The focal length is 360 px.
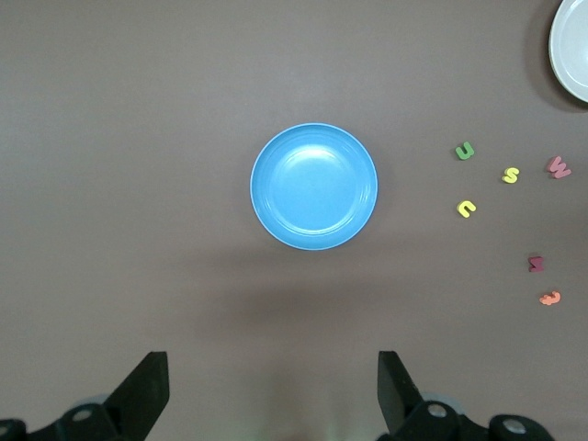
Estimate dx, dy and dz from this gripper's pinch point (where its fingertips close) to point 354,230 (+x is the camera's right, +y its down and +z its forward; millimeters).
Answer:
(101, -53, 400)

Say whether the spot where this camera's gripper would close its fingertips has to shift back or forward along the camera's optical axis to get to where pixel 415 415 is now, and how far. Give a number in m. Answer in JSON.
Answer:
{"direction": "back", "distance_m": 0.060}

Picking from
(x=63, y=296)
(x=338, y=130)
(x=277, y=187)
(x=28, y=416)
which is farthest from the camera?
(x=28, y=416)

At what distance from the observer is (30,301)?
616 millimetres

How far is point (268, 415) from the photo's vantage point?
25.65 inches

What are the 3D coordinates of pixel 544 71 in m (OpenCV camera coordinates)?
(0.381, -0.236, 0.543)

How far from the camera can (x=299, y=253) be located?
1.957ft

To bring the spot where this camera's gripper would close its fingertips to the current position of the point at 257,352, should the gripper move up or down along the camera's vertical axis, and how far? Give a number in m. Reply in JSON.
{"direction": "down", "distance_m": 0.164}

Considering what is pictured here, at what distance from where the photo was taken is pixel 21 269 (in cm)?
60.6

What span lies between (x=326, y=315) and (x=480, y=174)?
0.344 meters

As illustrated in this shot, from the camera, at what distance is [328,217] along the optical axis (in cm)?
57.8

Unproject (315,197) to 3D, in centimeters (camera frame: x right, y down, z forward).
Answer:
(3.0, -4.4, 57.3)

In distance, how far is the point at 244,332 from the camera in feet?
2.041

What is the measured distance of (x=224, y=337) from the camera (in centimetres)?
62.5

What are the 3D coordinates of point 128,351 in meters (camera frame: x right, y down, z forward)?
(-0.301, 0.227, 0.631)

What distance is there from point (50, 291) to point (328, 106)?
1.863 ft

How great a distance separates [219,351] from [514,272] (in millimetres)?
529

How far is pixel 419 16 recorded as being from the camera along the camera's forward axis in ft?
1.740

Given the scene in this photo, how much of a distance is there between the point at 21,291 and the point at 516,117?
2.869 feet

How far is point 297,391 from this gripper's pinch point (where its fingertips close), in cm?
53.5

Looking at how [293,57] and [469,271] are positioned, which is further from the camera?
[469,271]

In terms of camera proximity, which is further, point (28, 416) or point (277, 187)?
point (28, 416)

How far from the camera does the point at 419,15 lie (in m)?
0.530

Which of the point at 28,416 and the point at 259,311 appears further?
the point at 28,416

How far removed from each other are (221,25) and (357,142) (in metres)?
0.272

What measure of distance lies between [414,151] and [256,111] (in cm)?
25.8

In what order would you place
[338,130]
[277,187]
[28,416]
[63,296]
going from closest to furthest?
[338,130]
[277,187]
[63,296]
[28,416]
